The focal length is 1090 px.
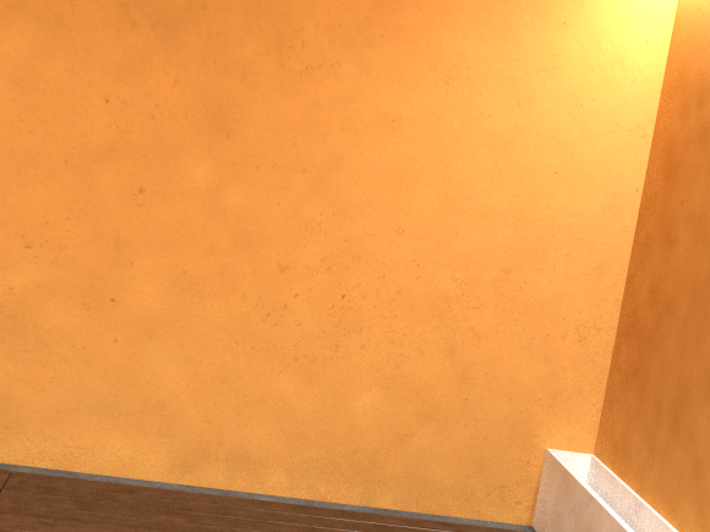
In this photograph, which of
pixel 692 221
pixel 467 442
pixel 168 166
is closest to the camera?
pixel 692 221

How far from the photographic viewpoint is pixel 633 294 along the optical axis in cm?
527

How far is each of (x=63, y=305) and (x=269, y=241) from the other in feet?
3.24

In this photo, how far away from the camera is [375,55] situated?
5090mm

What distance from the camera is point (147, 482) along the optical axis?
17.1ft

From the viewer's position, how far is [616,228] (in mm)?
5345

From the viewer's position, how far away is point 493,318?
5.33 m

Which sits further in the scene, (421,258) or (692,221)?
(421,258)

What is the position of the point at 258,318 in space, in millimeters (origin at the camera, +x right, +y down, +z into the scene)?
(-454, 247, 5193)

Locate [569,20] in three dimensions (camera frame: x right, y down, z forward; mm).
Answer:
(1045, -1196, 5180)

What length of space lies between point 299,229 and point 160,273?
674 millimetres

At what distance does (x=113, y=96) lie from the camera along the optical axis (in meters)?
4.98

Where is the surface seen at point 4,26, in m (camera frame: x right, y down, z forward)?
(-1.57, -1.08, 4.88)

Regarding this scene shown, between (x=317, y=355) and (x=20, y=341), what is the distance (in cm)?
137

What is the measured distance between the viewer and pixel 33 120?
16.2 feet

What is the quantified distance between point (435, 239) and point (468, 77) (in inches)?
31.3

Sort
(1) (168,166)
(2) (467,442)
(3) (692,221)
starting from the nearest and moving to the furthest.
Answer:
(3) (692,221), (1) (168,166), (2) (467,442)

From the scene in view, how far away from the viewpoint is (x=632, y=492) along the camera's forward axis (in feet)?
16.2

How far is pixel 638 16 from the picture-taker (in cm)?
522

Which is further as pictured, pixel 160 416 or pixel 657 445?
pixel 160 416

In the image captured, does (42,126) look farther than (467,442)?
No

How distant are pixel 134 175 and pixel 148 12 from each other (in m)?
0.75

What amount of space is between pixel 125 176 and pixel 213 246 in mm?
516
